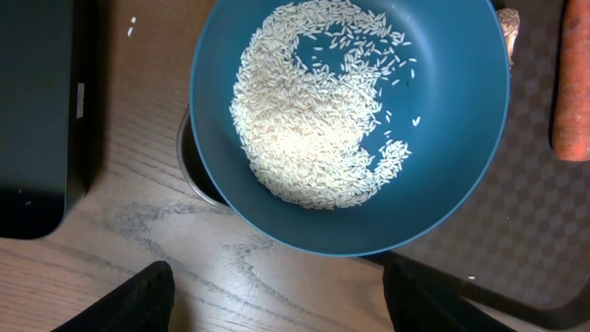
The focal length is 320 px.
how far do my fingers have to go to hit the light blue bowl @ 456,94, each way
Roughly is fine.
Right: 0.13 m, then up: 0.02 m, then forward: 0.16 m.
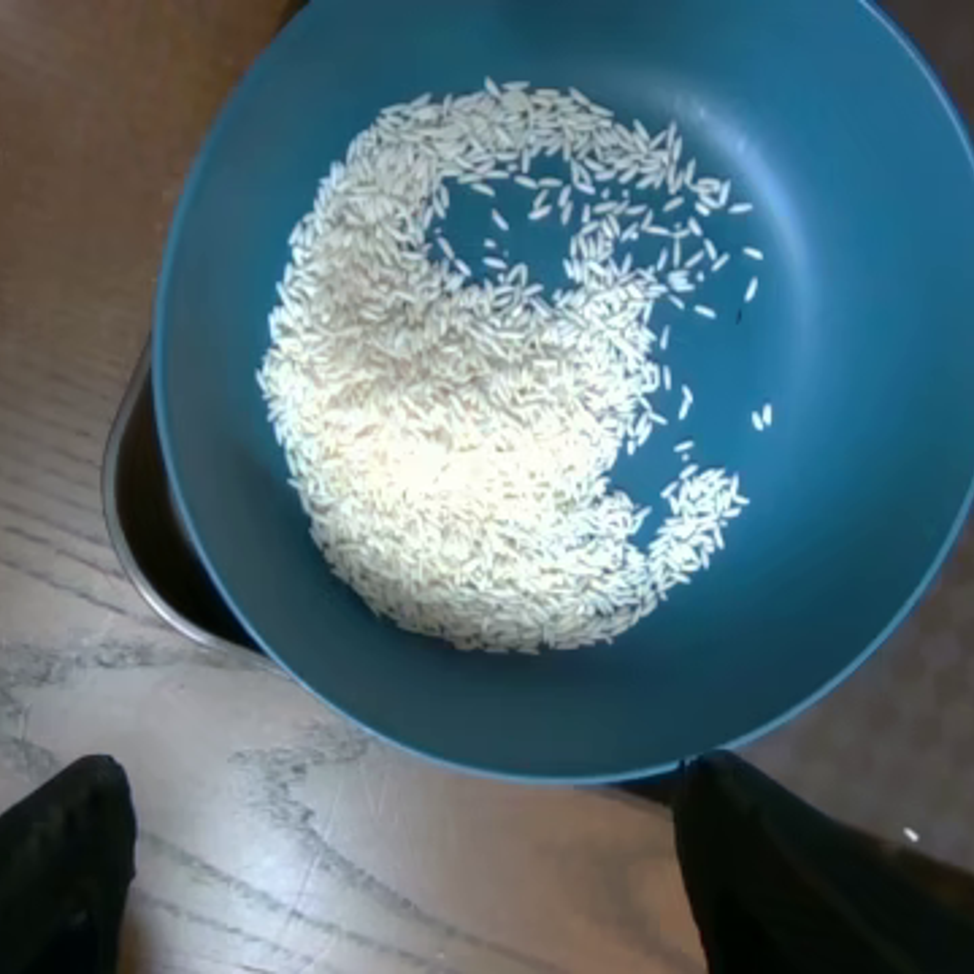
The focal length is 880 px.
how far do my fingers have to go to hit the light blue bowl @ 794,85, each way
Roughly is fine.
Right: 0.10 m, then up: 0.07 m, then forward: 0.17 m.
